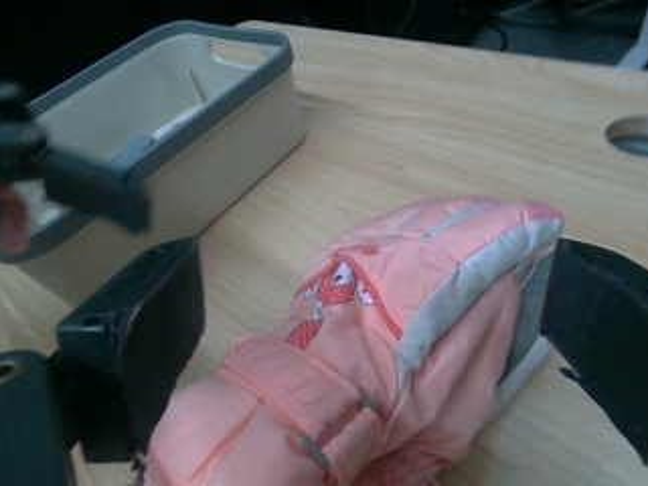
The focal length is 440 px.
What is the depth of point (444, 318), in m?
0.167
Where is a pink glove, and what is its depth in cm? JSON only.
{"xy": [347, 399], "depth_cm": 14.0}
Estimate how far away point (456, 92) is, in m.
0.408
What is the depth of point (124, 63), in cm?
43.2
